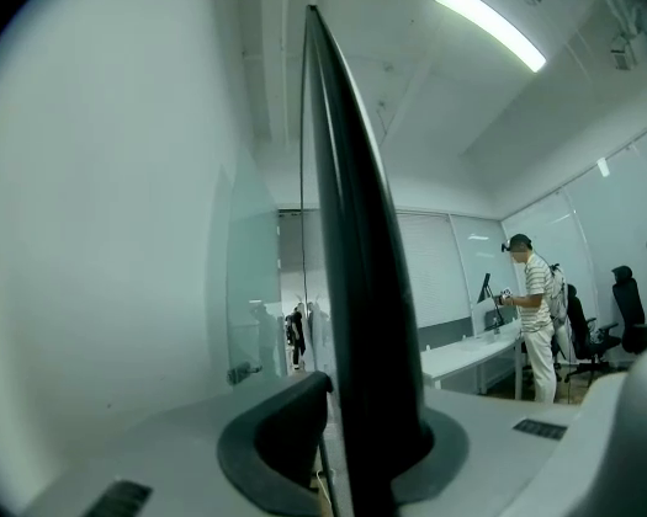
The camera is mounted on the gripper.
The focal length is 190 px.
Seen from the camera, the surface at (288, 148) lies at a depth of 7.1ft.
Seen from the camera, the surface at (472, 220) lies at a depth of 7.2ft.
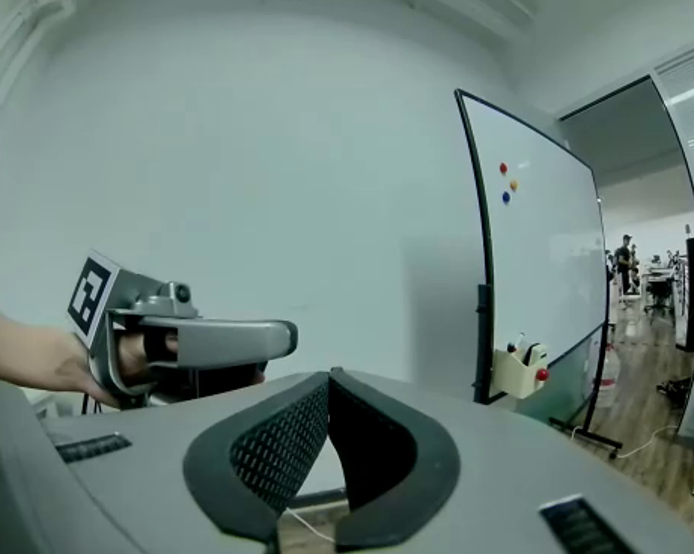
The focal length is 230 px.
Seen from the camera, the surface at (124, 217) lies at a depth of 2.2ft.
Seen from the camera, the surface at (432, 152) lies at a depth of 3.7ft.
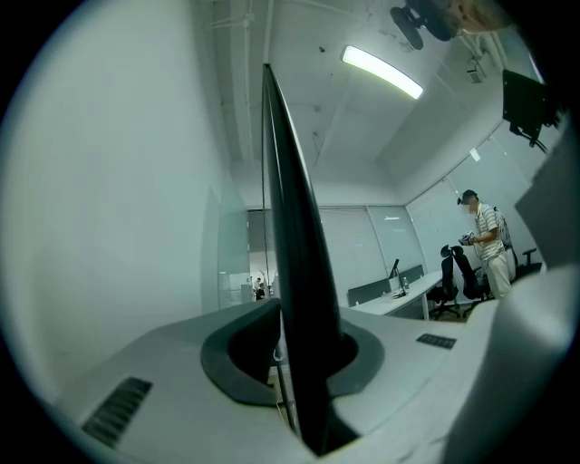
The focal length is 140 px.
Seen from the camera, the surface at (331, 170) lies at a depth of 8.3ft.
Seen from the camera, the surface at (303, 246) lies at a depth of 0.2ft.
